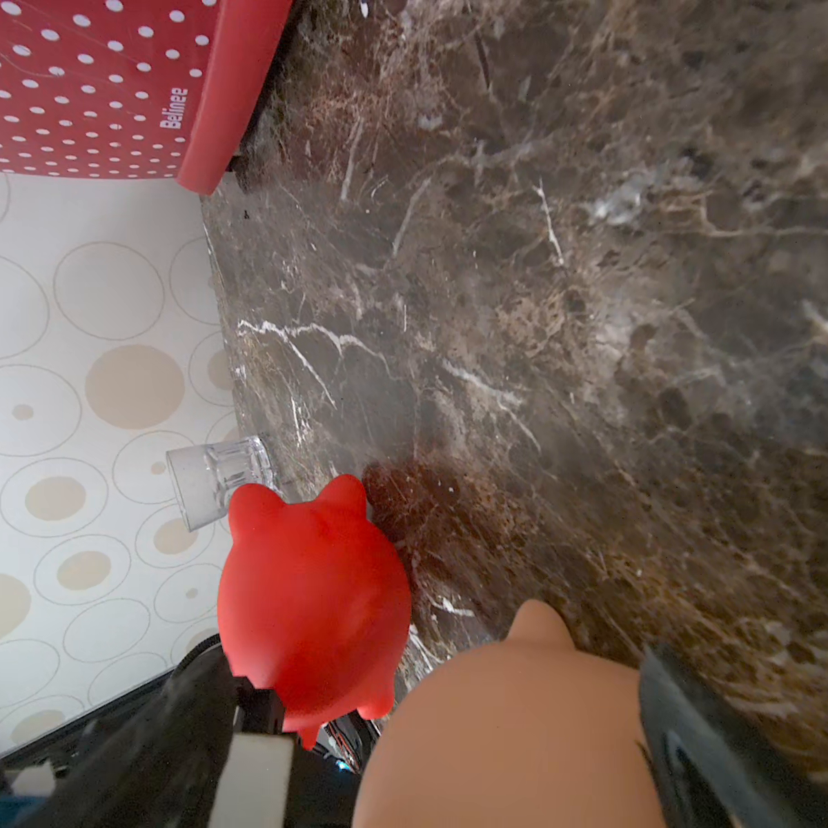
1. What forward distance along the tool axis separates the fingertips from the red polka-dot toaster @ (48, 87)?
21.1cm forward.
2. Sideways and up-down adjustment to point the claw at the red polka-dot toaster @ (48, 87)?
It needs 19.6cm left and 12.0cm up.
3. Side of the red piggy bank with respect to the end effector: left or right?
From what I can see, left.
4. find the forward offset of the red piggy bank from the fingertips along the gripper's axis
That'd be 10.7cm.
